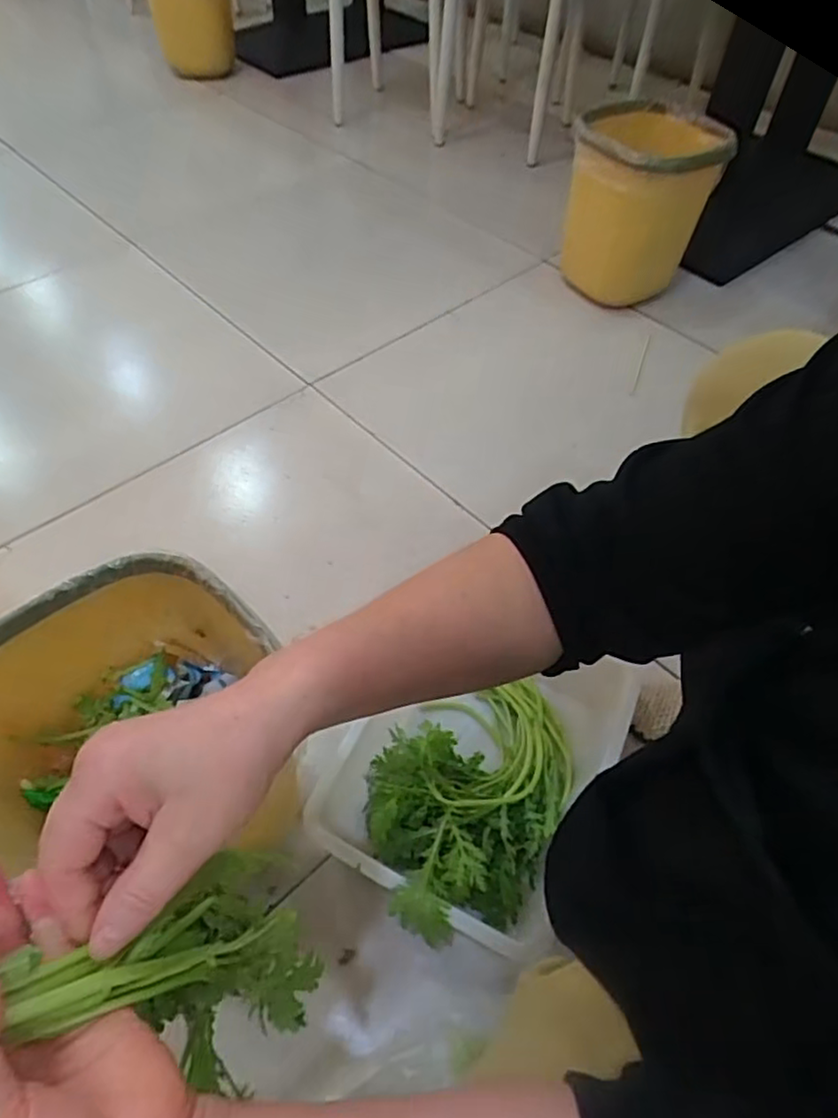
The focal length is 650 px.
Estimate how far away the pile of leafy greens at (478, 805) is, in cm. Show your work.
Edge pixels: (505, 684), (505, 933)
Real size ≈ 24.8 cm
Apparent size = 933 − 684 = 249 px
Distance = focal length × real size ÷ apparent size = 650 × 24.8 ÷ 249 = 64.7 cm
